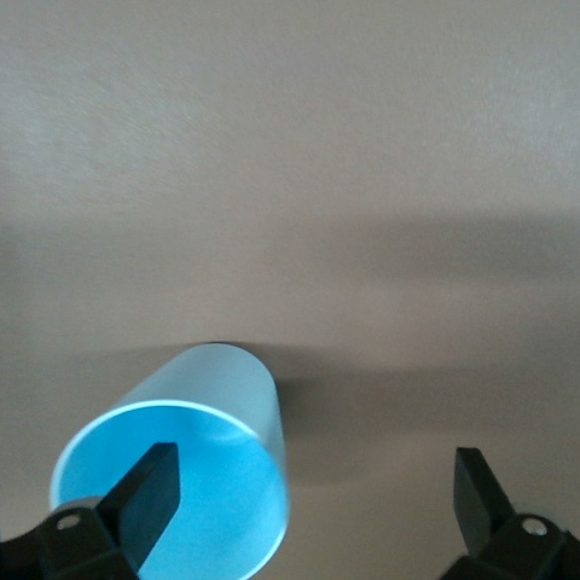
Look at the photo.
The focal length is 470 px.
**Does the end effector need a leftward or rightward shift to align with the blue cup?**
left

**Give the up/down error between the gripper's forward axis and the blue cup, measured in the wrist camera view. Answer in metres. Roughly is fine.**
up 0.03

